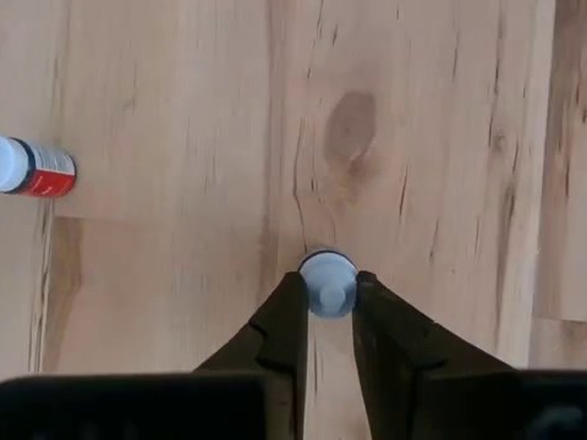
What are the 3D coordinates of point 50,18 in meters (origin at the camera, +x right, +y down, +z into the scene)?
(-0.096, -0.079, 0.154)

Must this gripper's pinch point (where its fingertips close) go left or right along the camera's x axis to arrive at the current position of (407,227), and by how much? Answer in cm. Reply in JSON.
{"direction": "right", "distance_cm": 3.0}

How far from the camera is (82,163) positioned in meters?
0.15

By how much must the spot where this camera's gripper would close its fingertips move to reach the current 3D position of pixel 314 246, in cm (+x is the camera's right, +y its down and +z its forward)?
(-0.3, -1.0, 3.2)

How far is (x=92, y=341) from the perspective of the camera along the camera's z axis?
5.90 inches

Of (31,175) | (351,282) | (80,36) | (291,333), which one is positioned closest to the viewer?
(291,333)

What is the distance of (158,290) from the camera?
14.7 centimetres

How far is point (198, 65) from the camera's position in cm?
14.7

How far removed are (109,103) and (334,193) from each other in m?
0.09

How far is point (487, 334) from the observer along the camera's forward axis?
135 millimetres

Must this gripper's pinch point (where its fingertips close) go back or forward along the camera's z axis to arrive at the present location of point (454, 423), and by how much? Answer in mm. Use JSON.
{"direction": "back", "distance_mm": 60}

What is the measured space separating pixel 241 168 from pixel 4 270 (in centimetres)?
10.4

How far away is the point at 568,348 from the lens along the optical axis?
13.2cm

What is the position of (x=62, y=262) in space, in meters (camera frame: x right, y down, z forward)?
(-0.089, 0.016, 0.152)

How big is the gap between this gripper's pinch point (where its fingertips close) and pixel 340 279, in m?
0.008

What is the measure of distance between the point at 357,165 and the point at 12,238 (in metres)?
0.14

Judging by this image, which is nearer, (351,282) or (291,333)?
(291,333)

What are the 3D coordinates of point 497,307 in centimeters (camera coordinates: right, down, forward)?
(7.0, 3.0, 13.5)

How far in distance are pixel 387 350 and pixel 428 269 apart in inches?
2.87

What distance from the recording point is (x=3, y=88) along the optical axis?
0.16 meters

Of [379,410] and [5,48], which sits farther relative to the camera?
[5,48]

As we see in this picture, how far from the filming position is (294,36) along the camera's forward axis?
0.471ft

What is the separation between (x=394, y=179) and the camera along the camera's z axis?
0.14 m

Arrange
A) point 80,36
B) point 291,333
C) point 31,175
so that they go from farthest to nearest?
1. point 80,36
2. point 31,175
3. point 291,333

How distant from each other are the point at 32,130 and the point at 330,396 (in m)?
0.15

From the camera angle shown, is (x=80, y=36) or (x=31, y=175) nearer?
(x=31, y=175)

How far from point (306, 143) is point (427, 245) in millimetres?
56
